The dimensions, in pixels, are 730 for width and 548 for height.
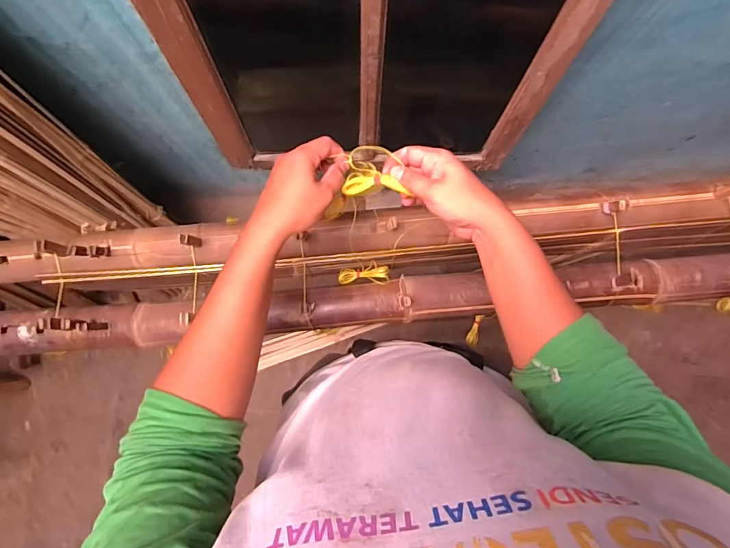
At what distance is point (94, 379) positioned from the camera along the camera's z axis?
149.6 centimetres

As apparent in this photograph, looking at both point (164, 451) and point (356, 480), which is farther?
point (164, 451)

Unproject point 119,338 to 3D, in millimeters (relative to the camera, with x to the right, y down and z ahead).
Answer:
(-380, 100, 642)

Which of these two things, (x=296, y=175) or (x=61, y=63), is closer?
(x=296, y=175)

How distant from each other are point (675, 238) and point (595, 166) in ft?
2.31

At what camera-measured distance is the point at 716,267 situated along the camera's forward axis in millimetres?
647

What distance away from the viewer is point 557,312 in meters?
0.42

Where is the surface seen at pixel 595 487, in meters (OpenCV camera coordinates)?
(0.135, 0.125, 0.244)

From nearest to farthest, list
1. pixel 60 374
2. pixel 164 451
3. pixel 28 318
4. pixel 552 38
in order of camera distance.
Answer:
pixel 164 451, pixel 552 38, pixel 28 318, pixel 60 374

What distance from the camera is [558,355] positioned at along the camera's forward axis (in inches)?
16.05

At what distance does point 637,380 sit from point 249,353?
37.3 cm

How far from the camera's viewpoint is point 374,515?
243 millimetres

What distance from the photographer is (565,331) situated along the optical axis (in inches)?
16.27

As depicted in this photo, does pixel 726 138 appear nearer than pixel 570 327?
No

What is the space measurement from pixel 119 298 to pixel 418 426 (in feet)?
4.80

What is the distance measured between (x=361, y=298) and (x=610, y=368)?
0.35m

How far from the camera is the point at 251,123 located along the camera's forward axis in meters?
0.95

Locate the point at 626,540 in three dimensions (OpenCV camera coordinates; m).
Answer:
(0.128, 0.130, 0.202)

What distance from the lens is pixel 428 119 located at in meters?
1.03

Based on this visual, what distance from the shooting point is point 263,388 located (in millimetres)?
1372

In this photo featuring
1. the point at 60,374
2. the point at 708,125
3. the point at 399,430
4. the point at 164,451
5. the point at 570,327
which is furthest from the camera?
the point at 60,374

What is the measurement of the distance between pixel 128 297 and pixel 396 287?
1243mm

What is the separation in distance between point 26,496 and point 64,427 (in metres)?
0.23
